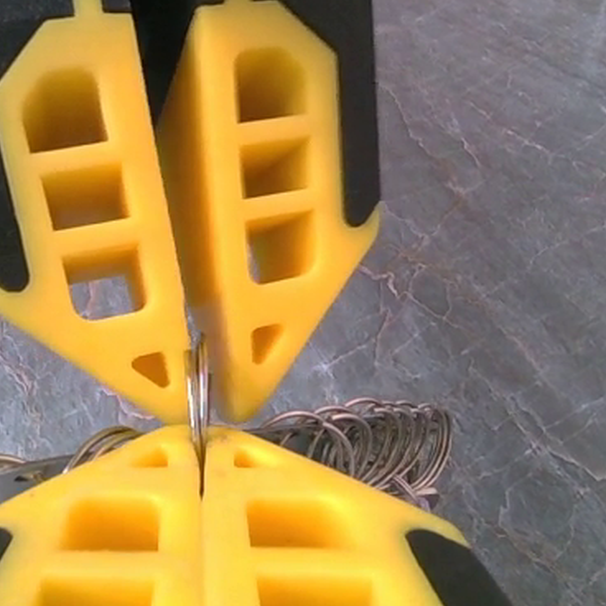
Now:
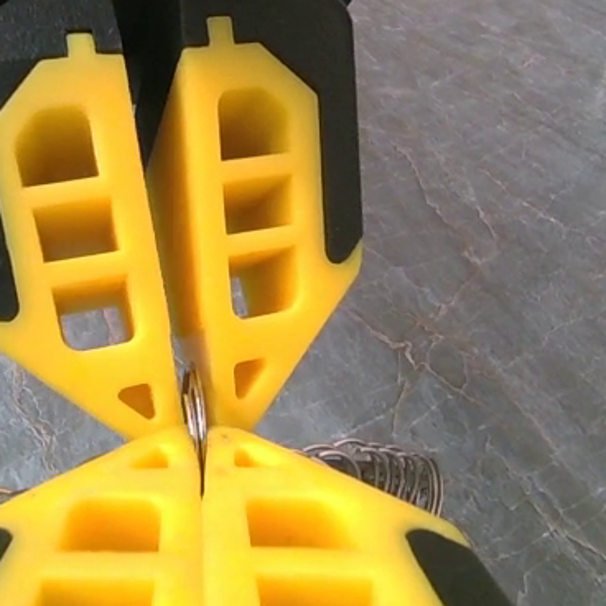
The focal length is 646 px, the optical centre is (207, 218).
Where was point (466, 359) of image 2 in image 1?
[450, 287]
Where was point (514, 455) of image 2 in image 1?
[497, 377]
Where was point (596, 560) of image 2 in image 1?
[579, 474]
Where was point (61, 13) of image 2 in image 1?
moved
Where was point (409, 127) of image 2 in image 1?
[392, 63]
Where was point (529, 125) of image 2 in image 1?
[515, 55]
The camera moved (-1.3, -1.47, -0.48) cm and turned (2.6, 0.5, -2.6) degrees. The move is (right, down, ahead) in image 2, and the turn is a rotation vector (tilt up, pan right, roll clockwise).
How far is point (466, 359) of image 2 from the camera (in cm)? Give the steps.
In image 1: (450, 287)
Lens distortion: small
Without the rotation = (450, 287) rotated by (-2.6, -0.5, 2.6) degrees = (441, 327)
Shift in y = 327 - 359 = -32 px
Pixels from centre = 327 - 218 = 109 px
Depth = (focal length × move down - pixels from centre × move ahead) / shift = (646 × (-1.47) - 109 × (-0.48)) / (-32) = (-949.62 - (-52.32)) / (-32) = -897.3 / (-32) = 28.0 cm
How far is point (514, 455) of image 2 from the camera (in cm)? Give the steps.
In image 1: (497, 377)
Lens distortion: small
Without the rotation = (497, 377) rotated by (-2.6, -0.5, 2.6) degrees = (486, 421)
Shift in y = 421 - 455 = -34 px
Pixels from centre = 421 - 218 = 203 px
Depth = (focal length × move down - pixels from centre × move ahead) / shift = (646 × (-1.47) - 203 × (-0.48)) / (-34) = (-949.62 - (-97.44)) / (-34) = -852.18 / (-34) = 25.1 cm
